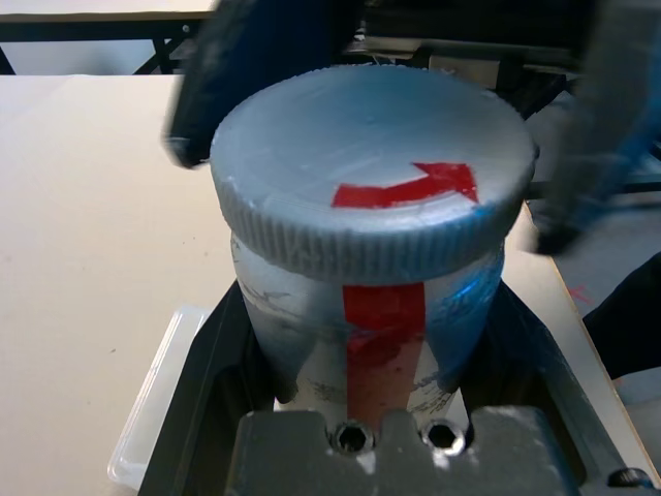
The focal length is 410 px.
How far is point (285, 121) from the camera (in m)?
0.072
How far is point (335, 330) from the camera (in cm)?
6.8
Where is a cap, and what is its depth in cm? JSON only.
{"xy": [362, 175], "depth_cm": 6.0}
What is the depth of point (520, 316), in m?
0.089
